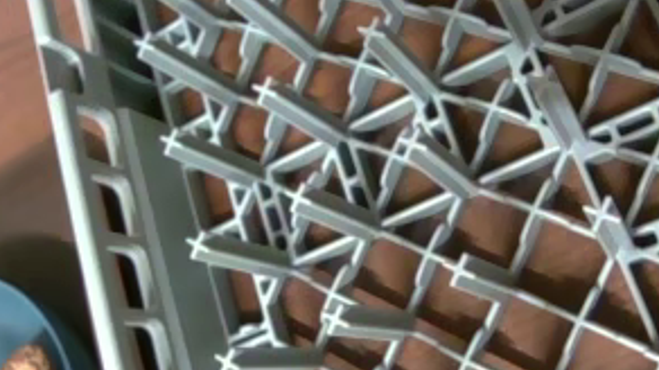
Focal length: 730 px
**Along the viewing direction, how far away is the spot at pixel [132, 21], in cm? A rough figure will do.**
46

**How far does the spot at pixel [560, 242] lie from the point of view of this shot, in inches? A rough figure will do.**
13

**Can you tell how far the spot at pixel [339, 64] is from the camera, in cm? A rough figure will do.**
40

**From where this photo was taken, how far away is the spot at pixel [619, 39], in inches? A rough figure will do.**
13

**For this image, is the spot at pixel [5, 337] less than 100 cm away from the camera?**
Yes

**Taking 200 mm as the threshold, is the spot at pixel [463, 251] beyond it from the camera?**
Yes

